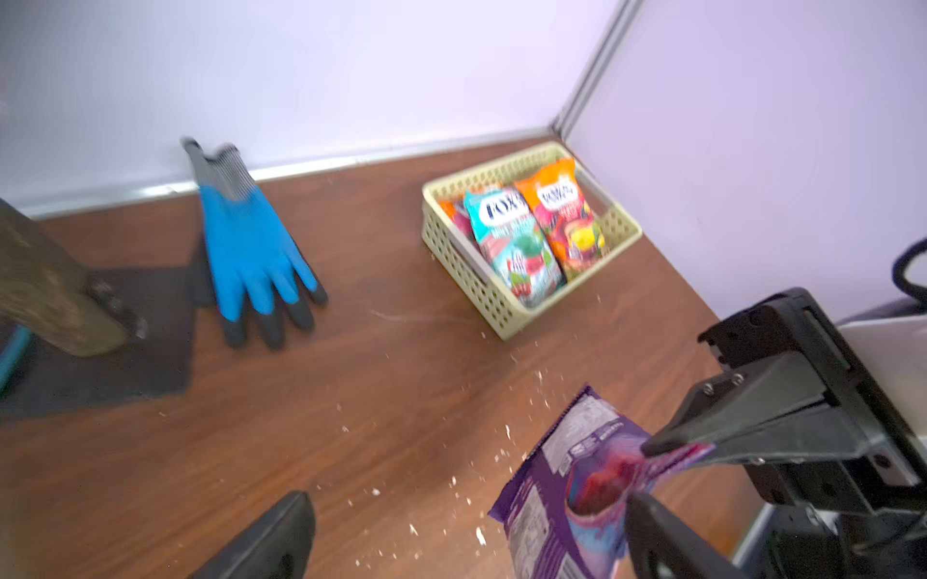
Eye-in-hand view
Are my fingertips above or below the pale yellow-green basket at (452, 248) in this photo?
below
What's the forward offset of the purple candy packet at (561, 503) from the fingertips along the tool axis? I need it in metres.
0.055
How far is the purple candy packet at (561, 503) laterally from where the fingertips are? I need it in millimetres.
54 right
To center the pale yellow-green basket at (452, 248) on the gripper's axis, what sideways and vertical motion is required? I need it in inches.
0.6 left, 1.3 down
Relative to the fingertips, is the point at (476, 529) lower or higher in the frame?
lower
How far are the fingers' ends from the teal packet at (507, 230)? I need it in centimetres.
36.4
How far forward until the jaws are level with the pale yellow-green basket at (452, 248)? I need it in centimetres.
35.7
